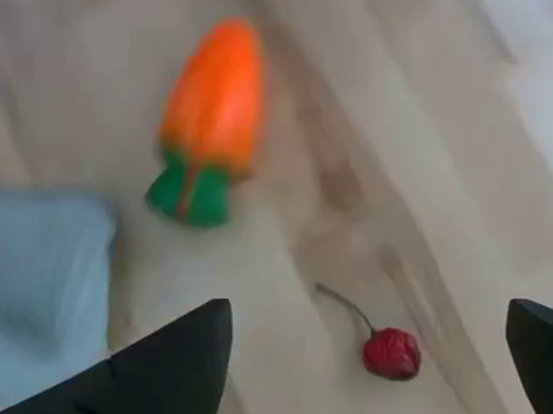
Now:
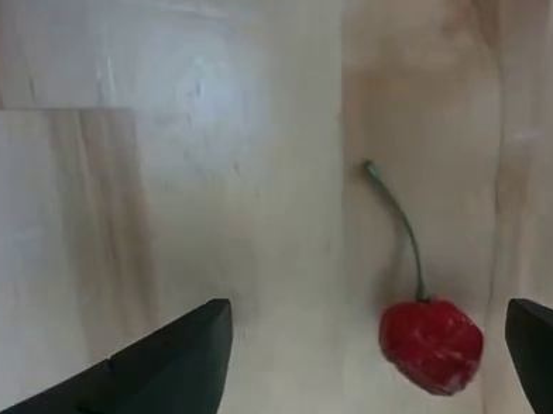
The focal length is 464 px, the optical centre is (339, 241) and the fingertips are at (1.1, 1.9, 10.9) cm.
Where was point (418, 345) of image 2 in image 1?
[383, 357]
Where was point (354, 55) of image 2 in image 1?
[289, 241]
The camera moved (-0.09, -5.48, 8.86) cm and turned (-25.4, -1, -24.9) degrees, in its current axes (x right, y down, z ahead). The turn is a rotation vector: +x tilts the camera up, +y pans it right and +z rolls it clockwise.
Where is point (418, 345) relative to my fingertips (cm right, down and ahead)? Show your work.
Match in image 1: (383, 357)
Lens distortion: small
With the camera's turn undone = (383, 357) rotated by (25.4, 1, 24.9) degrees = (382, 164)
Shift in y = 164 - 345 = -181 px
Pixels from centre = 164 - 241 = -77 px
Depth = (focal length * move down - pixels from centre * move ahead) / shift = (464 * (-5.48) - (-77) * 8.86) / (-181) = (-2542.72 - (-682.22)) / (-181) = -1860.5 / (-181) = 10.3 cm
Right of the camera = (x - centre x) * depth / focal length = (418 - 339) * 10.3 / 464 = 1.8 cm
Down from the camera = (y - centre y) * depth / focal length = (345 - 241) * 10.3 / 464 = 2.3 cm
Offset = (right, down, depth) - fingertips = (1.8, 2.3, 10.3) - (1.1, 1.9, 10.9) = (0.7, 0.4, -0.6) cm
If I closed now, would that point be between the fingertips? yes
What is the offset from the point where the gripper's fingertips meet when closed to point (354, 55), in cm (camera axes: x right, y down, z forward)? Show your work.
Match in image 1: (289, 241)
Lens distortion: small
With the camera's turn undone = (289, 241) rotated by (25.4, 1, 24.9) degrees = (345, 5)
Shift in y = 5 - 55 = -50 px
Pixels from centre = 5 - 241 = -236 px
Depth = (focal length * move down - pixels from centre * move ahead) / shift = (464 * (-5.48) - (-236) * 8.86) / (-50) = (-2542.72 - (-2090.96)) / (-50) = -451.76 / (-50) = 9.0 cm
Right of the camera = (x - centre x) * depth / focal length = (354 - 339) * 9.0 / 464 = 0.3 cm
Down from the camera = (y - centre y) * depth / focal length = (55 - 241) * 9.0 / 464 = -3.6 cm
Offset = (right, down, depth) - fingertips = (0.3, -3.6, 9.0) - (1.1, 1.9, 10.9) = (-0.8, -5.5, -1.9) cm
If I closed now, would that point be between the fingertips? no
